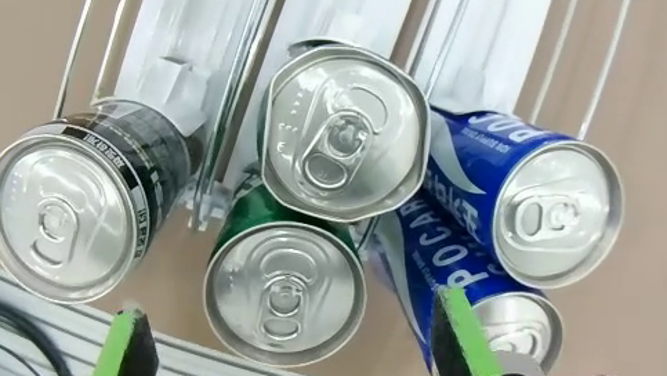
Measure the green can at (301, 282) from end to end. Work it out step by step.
Real span ≈ 5.0 cm
Edge pixels: (215, 249), (364, 307)
Apparent span = sqrt((364 - 215)^2 + (307 - 249)^2) = 160 px
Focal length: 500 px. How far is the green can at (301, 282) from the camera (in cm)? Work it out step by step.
Depth = focal length * real span / apparent span = 500 * 5.0 / 160 = 15.6 cm
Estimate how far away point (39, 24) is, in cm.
25.0
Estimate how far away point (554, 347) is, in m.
0.169
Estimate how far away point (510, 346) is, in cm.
16.4
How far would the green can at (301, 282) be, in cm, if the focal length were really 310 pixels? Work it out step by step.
Depth = focal length * real span / apparent span = 310 * 5.0 / 160 = 9.7 cm
